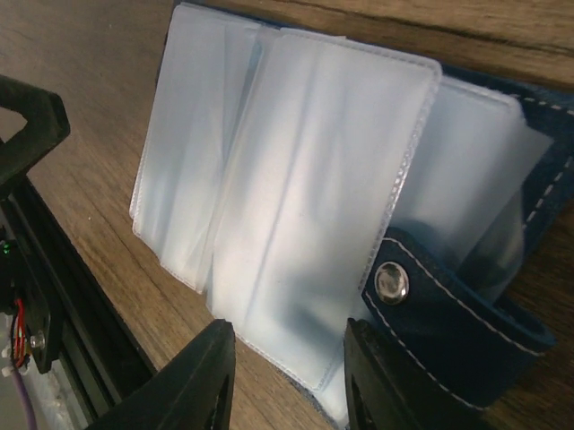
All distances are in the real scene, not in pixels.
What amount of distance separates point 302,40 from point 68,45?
0.23 meters

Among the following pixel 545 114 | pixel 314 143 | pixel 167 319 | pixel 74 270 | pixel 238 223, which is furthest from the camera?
pixel 74 270

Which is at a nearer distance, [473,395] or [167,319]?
[473,395]

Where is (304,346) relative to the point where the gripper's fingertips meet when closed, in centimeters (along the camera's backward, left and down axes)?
(-0.7, -0.4, 0.4)

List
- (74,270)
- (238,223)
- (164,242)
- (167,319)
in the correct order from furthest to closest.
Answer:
(74,270) > (167,319) > (164,242) > (238,223)

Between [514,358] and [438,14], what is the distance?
0.256 feet

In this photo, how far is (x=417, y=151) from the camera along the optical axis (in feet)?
0.25

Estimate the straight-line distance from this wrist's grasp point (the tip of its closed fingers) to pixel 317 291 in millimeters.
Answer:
15

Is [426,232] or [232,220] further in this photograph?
[232,220]

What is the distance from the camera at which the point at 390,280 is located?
7.8 cm

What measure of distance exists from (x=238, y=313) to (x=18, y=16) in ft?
1.26

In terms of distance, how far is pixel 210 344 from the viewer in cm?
7.6

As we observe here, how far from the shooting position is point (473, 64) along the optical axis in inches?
3.13

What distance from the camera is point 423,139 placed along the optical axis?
0.246ft

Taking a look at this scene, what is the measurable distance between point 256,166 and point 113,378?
0.618ft

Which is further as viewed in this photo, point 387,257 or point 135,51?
point 135,51

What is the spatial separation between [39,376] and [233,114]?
32.8 centimetres

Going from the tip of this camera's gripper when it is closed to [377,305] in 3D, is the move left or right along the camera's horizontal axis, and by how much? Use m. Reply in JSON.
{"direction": "right", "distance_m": 0.020}

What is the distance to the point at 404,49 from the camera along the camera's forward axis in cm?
9.0

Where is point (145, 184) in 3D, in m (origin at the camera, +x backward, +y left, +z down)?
(-0.159, 0.064, -0.014)

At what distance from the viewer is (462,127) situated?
7.0 centimetres

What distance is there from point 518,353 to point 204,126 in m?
0.11

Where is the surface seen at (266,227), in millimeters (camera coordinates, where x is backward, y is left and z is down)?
(-106, 6, 4)

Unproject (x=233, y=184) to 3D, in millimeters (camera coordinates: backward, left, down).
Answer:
(-116, 17, -10)

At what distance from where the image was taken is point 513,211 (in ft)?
0.23

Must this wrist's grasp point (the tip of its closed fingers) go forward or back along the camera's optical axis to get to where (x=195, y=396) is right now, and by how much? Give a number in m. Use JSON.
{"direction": "back", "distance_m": 0.033}

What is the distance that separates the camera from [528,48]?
73mm
